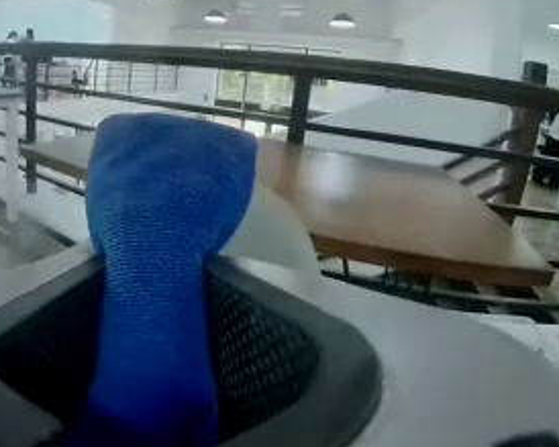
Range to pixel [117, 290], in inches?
approximately 3.4 in

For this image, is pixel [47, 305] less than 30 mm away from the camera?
no

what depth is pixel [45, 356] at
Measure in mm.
approximately 67 mm

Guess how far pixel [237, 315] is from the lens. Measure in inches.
approximately 3.5 in

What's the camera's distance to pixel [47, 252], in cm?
approximately 124.6 cm

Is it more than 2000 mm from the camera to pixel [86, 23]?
yes

